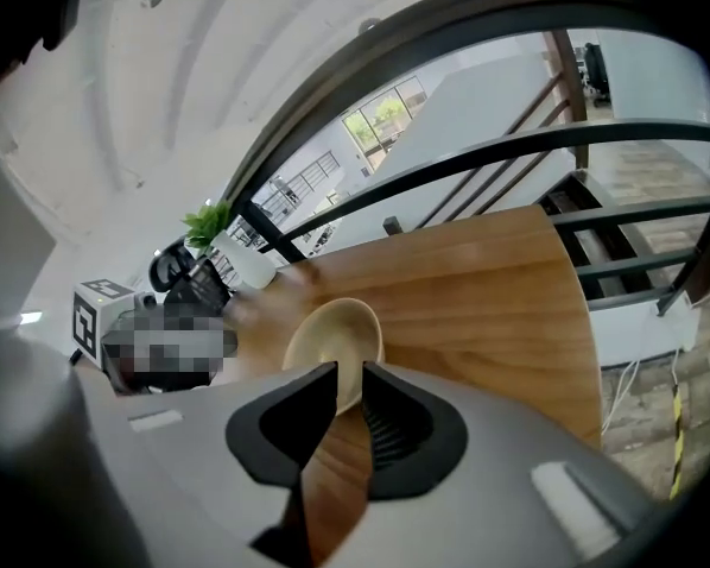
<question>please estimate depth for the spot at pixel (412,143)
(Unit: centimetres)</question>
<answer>134.8cm</answer>
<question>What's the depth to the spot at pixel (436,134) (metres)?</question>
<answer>1.204m</answer>
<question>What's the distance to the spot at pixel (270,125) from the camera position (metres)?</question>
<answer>0.265m</answer>
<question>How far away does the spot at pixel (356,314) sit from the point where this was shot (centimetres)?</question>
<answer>16.4cm</answer>
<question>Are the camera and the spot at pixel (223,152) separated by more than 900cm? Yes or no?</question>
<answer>no</answer>
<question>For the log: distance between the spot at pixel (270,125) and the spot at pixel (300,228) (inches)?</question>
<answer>11.4in</answer>
